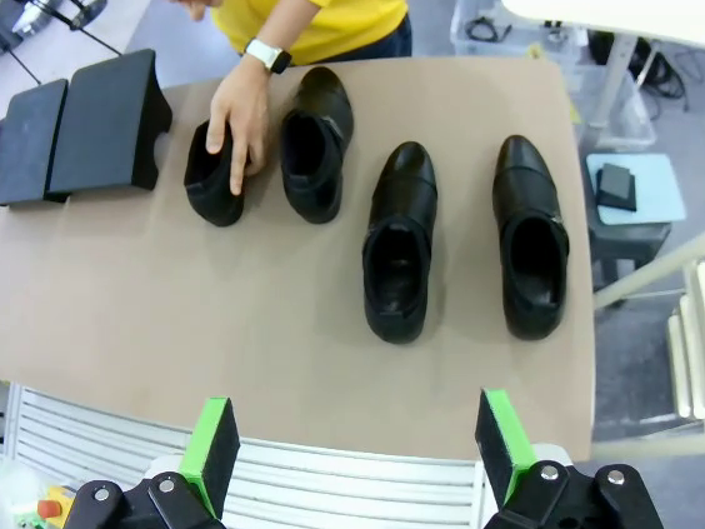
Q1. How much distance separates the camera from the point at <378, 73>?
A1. It's about 69.5 cm away.

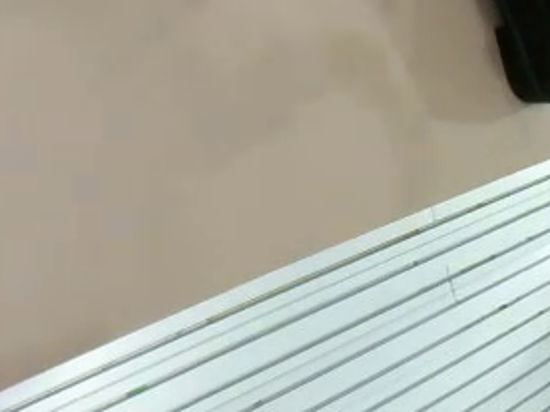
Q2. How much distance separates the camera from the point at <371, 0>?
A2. It's about 54.4 cm away.

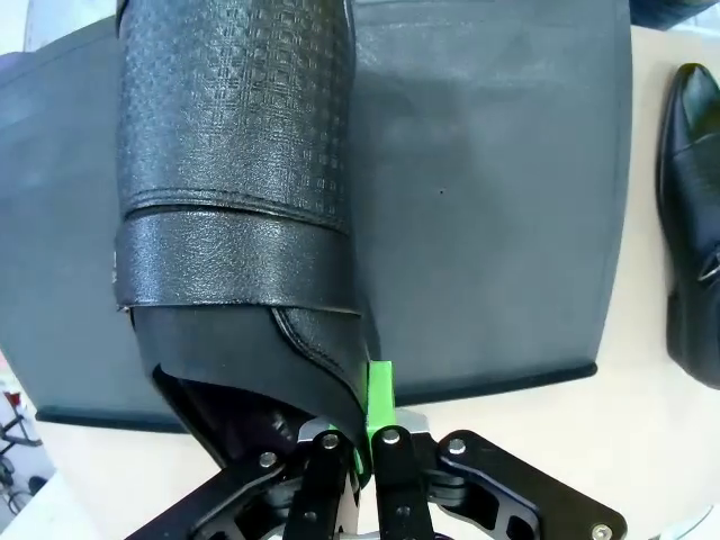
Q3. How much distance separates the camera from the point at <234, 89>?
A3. It's about 9.1 cm away.

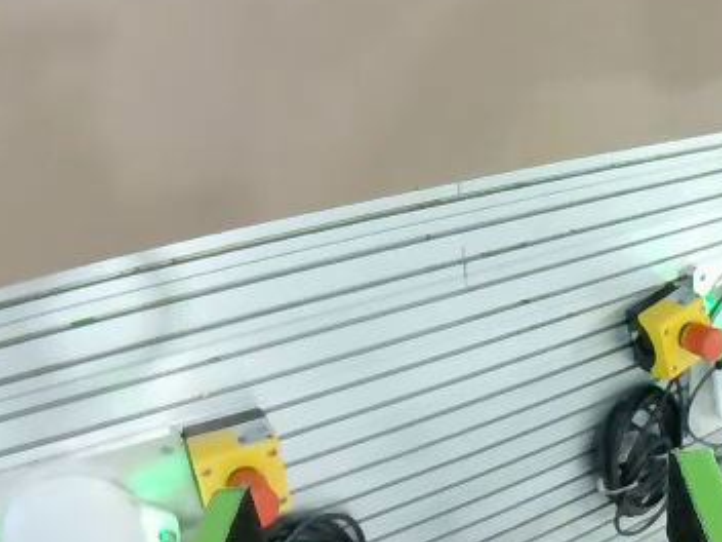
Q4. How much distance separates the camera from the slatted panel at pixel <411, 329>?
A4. It's about 69.1 cm away.

